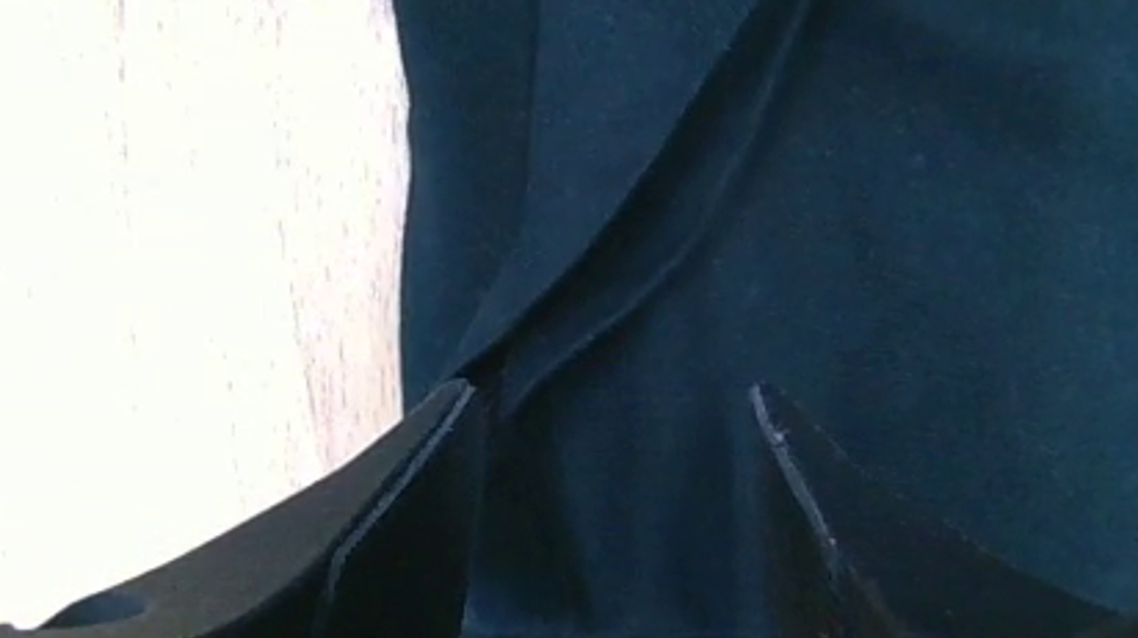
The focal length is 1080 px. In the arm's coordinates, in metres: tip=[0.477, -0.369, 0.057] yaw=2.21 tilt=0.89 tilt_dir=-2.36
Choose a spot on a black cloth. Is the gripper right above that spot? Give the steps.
Black cloth: pixel (962, 17)
Spot straight below the gripper: (639, 376)
Gap right in the picture: about 0.049 m
Gap up in the picture: about 0.054 m
Picture right, in the arm's axes = (cos(yaw), sin(yaw)) = (cos(2.21), sin(2.21)) = (-0.597, 0.803)
Picture up, in the arm's axes = (-sin(yaw), cos(yaw)) = (-0.803, -0.597)
Move = gap right * picture right + gap up * picture up = 0.049 * (-0.597, 0.803) + 0.054 * (-0.803, -0.597) = (-0.073, 0.007) m
Target = tip + move = (0.477, -0.369) + (-0.073, 0.007) = (0.404, -0.362) m
Distance to move = sqrt((-0.073)^2 + 0.007^2) = 0.073 m
Lined up (within 0.02 m)? 0.073 >= 0.02, so no
